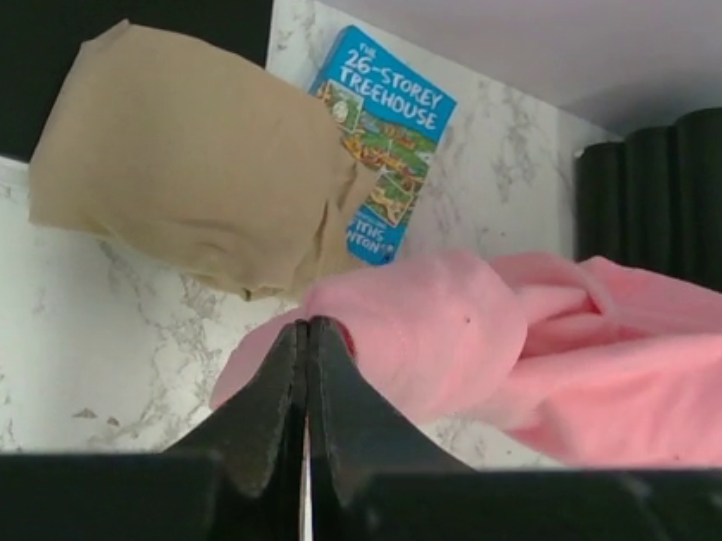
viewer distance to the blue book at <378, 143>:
61.1 cm.
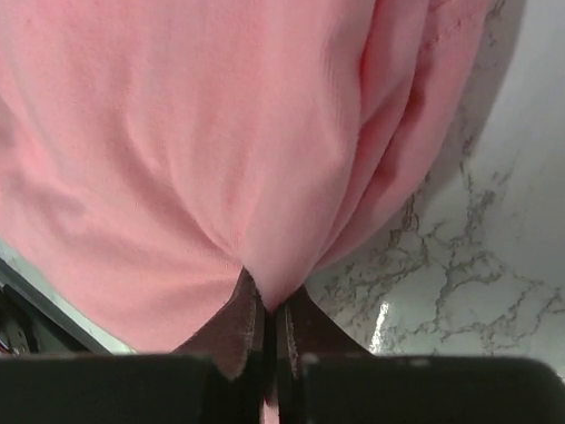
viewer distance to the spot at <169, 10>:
12.8 cm.
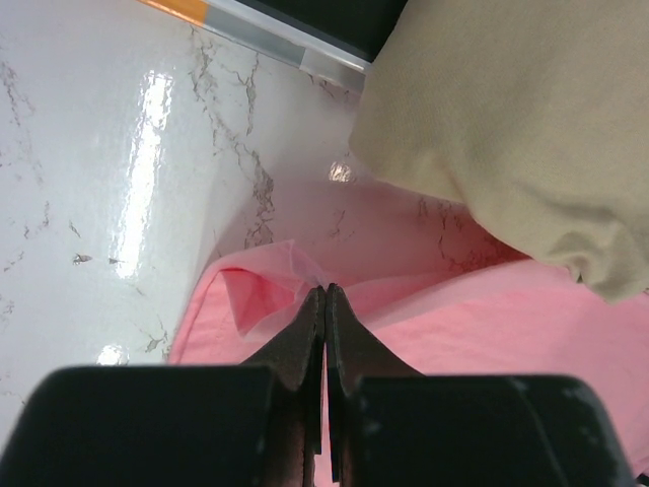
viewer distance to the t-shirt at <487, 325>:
29.5 cm.
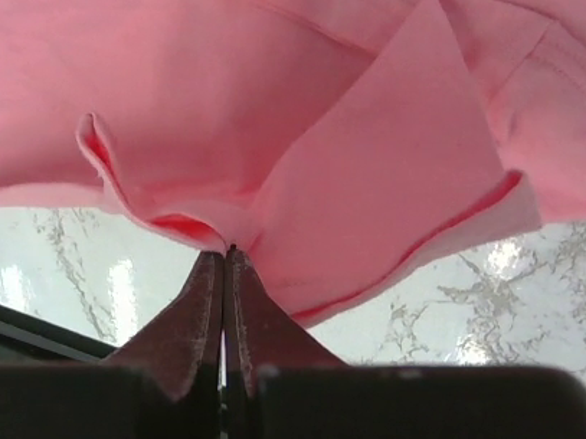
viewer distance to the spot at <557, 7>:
20.6 cm.
